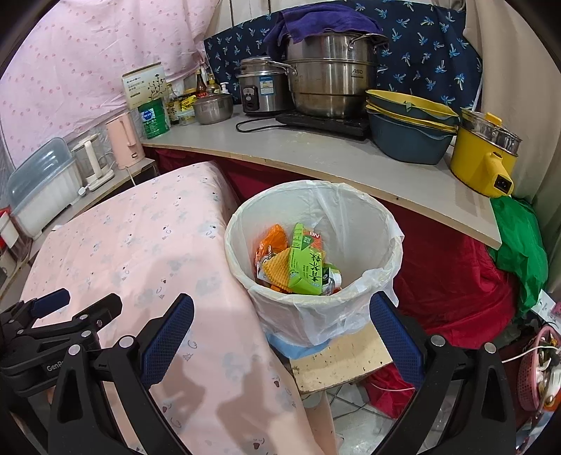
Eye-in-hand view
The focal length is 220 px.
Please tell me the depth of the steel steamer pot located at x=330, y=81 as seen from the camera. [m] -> Its depth is about 0.453 meters.
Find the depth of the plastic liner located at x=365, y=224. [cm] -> About 35.9 centimeters from the camera.
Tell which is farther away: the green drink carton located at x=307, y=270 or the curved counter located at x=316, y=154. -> The curved counter, it's more distant.
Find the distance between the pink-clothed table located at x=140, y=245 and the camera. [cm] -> Looks like 32.4 centimeters.
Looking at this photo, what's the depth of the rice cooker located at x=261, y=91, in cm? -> Approximately 68.1 centimeters.
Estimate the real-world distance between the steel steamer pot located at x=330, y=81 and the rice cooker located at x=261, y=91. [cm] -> It comes to 33.2 centimeters.
